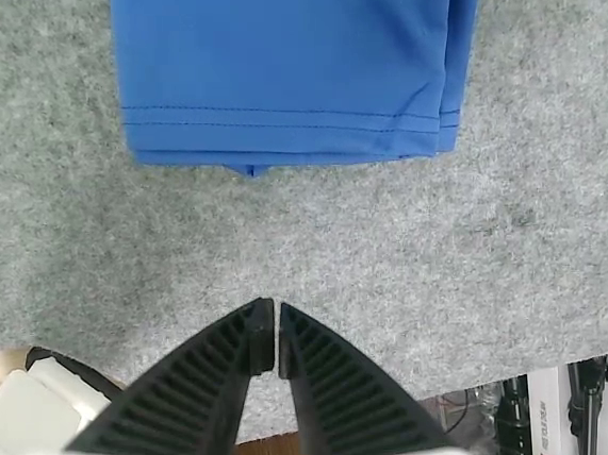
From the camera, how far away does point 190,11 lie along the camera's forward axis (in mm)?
192

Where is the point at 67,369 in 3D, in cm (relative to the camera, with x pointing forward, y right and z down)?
(25.2, -12.4, 7.5)

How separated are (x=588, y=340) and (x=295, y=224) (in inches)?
7.74

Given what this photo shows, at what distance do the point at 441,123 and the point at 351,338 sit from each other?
12.7cm

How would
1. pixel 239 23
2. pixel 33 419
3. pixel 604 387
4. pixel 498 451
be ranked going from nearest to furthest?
pixel 239 23 < pixel 33 419 < pixel 604 387 < pixel 498 451

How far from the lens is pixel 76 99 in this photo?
0.22m

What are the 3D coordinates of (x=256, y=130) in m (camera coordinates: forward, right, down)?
(0.202, -0.020, -0.041)

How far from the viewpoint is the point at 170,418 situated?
0.09m

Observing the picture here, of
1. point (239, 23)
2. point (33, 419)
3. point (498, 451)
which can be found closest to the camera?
point (239, 23)

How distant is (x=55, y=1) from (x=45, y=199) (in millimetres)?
87

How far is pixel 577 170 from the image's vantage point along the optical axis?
258 millimetres

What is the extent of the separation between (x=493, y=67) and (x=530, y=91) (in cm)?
2.4

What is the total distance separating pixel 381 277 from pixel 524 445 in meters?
1.18

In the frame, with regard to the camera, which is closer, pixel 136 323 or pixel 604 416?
pixel 136 323

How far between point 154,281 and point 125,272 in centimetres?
1.5

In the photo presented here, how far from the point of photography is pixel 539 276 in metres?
0.28

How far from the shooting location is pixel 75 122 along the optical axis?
22.0cm

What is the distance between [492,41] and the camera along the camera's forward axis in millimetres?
232

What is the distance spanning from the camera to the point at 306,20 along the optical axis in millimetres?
199

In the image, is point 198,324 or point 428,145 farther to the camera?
point 198,324

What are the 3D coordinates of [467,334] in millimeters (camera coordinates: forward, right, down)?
(281, 97, 63)

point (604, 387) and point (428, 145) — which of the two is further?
point (604, 387)

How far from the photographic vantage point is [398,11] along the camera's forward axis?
200mm
